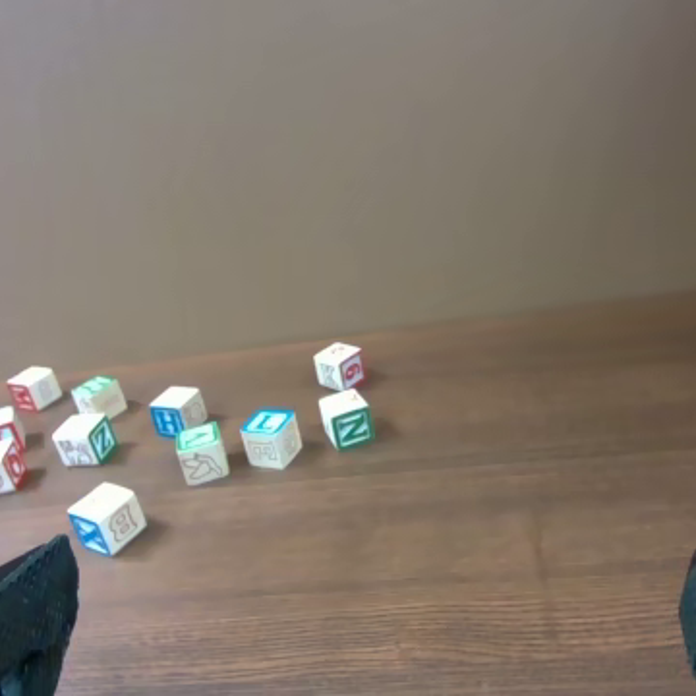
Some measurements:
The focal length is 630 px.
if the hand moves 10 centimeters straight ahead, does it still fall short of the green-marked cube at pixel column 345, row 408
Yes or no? yes
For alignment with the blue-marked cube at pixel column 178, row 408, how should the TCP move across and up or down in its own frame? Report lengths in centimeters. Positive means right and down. [-16.1, 17.8]
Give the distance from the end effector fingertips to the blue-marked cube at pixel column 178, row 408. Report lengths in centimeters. 42.8
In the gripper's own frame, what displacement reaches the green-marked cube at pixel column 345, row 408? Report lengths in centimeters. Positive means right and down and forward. [-2.8, 15.7, 32.0]
